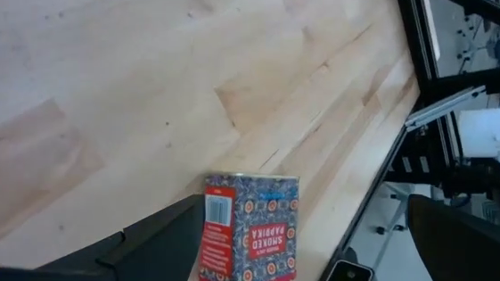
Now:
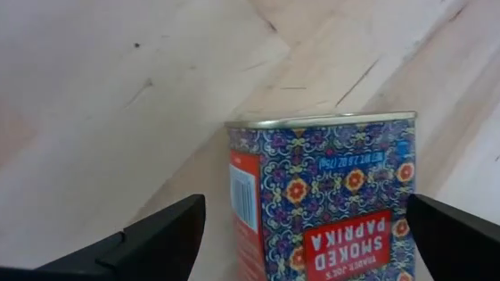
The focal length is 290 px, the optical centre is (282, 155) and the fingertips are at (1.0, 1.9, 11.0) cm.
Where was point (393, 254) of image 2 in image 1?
[286, 247]
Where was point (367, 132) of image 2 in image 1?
[279, 183]
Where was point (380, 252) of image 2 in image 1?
[280, 244]
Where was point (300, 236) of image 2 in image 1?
[248, 229]
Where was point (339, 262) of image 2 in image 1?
[262, 246]
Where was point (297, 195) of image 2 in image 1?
[249, 209]
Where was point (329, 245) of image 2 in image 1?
[259, 237]
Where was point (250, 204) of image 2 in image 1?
[225, 212]
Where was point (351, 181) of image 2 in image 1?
[271, 206]
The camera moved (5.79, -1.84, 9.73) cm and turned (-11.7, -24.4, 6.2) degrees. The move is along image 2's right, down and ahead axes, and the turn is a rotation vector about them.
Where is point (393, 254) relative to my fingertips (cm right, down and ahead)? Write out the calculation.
In image 1: (286, 247)
Lens distortion: small
Without the rotation = (286, 247) rotated by (11.7, 24.4, -6.2) degrees = (423, 183)
Shift in y = 183 - 254 = -71 px
Pixels from centre = 183 - 155 = 28 px
Depth = (focal length × move down - pixels from centre × move ahead) / shift = (290 × (-1.84) - 28 × 9.73) / (-71) = (-533.6 - 272.44) / (-71) = -806.04 / (-71) = 11.4 cm
Right of the camera = (x - centre x) × depth / focal length = (393 - 282) × 11.4 / 290 = 4.4 cm
Down from the camera = (y - centre y) × depth / focal length = (254 - 155) × 11.4 / 290 = 3.9 cm
From the fingertips = (right, down, depth) - fingertips = (4.4, 3.9, 11.4) - (1.0, 1.9, 11.0) = (3.4, 2.0, 0.4) cm
Between the fingers? no
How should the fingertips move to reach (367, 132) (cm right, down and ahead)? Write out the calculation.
In image 1: (279, 183)
Lens distortion: small
Without the rotation = (279, 183) rotated by (11.7, 24.4, -6.2) degrees = (410, 115)
Shift in x = 410 - 367 = 43 px
Pixels from centre = 410 - 282 = 128 px
Depth = (focal length × move right - pixels from centre × move ahead) / shift = (290 × 5.79 - 128 × 9.73) / 43 = (1679.1 - 1245.44) / 43 = 433.66 / 43 = 10.1 cm
Right of the camera = (x - centre x) × depth / focal length = (367 - 282) × 10.1 / 290 = 3.0 cm
Down from the camera = (y - centre y) × depth / focal length = (132 - 155) × 10.1 / 290 = -0.8 cm
From the fingertips = (right, down, depth) - fingertips = (3.0, -0.8, 10.1) - (1.0, 1.9, 11.0) = (2.0, -2.7, -0.9) cm
Between the fingers? no
